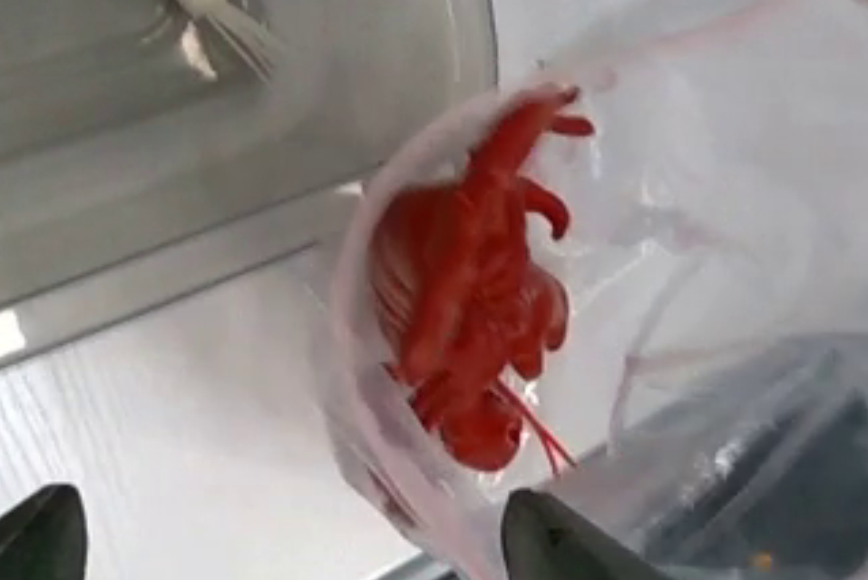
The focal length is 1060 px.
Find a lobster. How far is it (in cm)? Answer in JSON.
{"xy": [472, 311], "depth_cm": 24.6}
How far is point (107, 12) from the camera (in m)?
0.368
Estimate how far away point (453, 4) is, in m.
0.341
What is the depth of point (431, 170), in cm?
25.3
